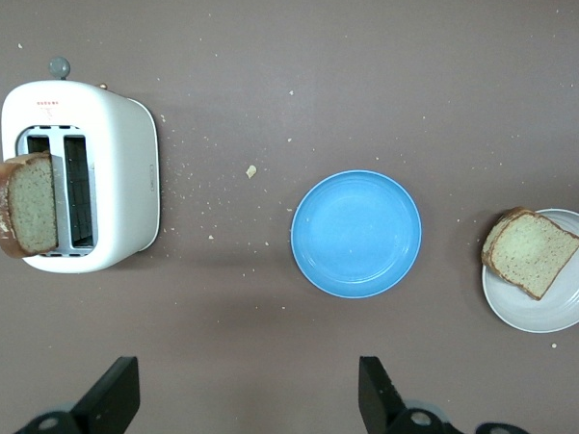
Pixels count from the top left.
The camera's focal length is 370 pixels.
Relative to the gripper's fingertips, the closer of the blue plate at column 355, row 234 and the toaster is the toaster.
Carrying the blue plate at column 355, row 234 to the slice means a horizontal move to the left in the frame.
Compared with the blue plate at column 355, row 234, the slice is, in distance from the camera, closer.
